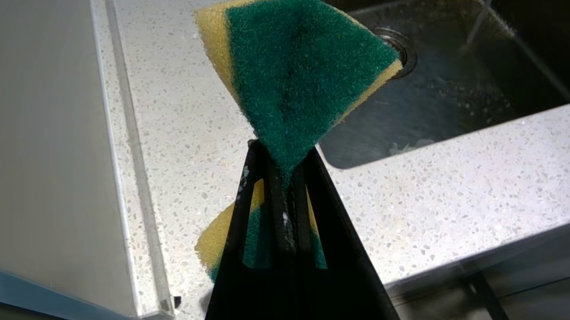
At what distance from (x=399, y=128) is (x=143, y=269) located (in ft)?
1.559

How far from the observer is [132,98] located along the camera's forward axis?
1.125 feet

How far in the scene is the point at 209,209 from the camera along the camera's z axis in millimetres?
302

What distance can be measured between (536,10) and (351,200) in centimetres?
58.1

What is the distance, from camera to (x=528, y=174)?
34.1 centimetres

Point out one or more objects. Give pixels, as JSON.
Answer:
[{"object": "sponge", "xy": [296, 70]}]

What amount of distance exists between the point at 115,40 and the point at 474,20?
64.8cm

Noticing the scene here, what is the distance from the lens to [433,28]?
2.395ft

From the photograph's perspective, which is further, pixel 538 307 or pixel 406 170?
pixel 538 307

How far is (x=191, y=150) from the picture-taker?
322 mm

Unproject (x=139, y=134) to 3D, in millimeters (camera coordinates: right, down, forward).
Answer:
(-125, -22, 326)

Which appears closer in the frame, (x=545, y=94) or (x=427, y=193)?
(x=427, y=193)

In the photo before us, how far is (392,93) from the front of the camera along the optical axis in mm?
657

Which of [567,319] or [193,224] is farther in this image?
[567,319]

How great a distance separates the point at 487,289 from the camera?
0.997 m

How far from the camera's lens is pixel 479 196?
0.324 metres

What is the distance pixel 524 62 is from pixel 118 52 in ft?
2.151

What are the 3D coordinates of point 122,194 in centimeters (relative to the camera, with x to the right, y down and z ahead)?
(-12.2, 2.6, 28.2)
